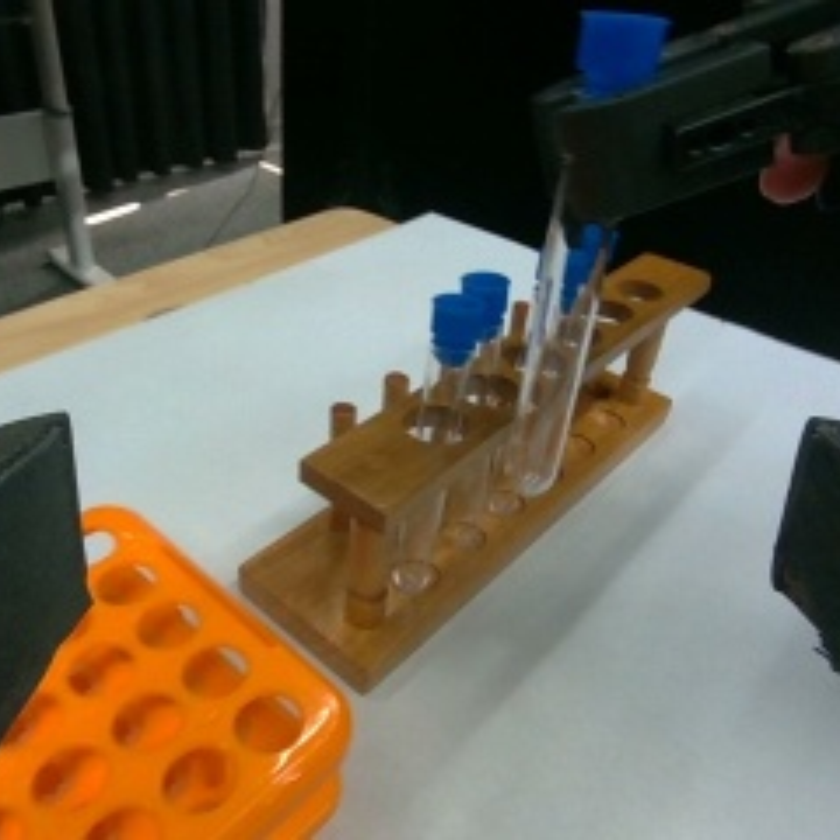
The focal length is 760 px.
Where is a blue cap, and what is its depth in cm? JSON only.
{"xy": [621, 36], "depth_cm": 14.6}
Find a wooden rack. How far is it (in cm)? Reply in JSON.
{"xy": [313, 579], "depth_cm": 28.7}
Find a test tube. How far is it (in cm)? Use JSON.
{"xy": [435, 428], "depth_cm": 24.8}
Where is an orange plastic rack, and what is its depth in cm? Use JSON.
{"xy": [180, 736], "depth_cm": 19.6}
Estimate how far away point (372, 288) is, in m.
0.522
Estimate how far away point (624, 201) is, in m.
0.151
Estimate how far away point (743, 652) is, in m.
0.287
